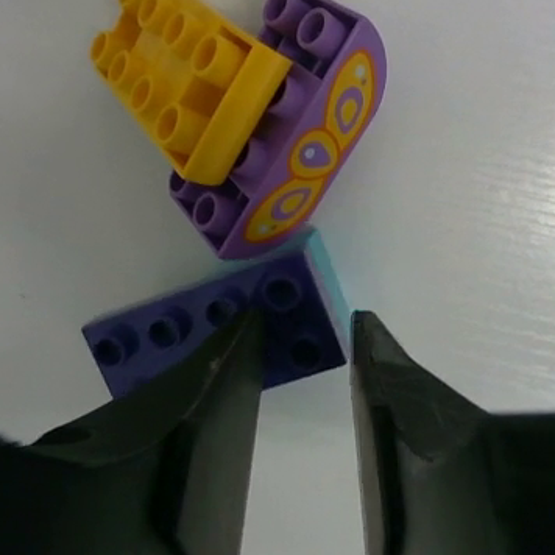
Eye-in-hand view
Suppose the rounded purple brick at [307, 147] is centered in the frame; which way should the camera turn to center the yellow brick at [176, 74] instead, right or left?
left
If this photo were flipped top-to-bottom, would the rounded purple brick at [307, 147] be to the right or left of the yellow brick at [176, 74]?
right
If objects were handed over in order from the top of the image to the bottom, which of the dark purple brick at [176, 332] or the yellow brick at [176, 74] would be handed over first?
the yellow brick
